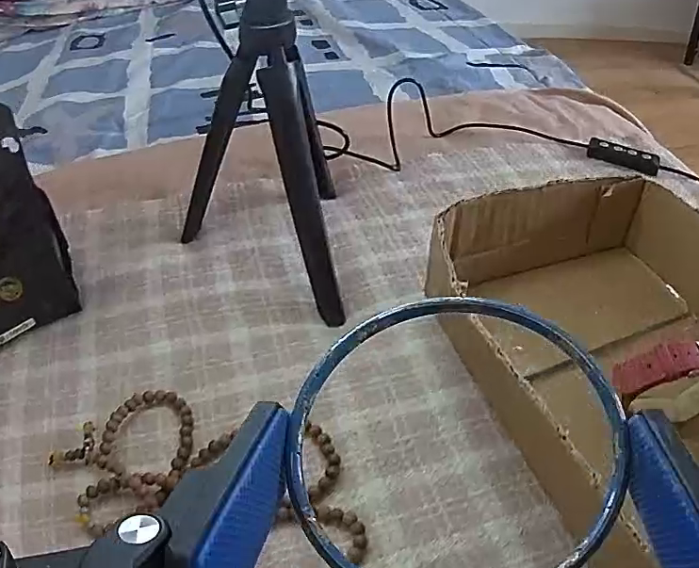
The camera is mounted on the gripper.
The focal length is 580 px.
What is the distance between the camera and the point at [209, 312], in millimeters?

356 mm

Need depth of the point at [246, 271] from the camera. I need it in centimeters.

38.3 cm

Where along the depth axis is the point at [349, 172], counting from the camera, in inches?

18.5 in

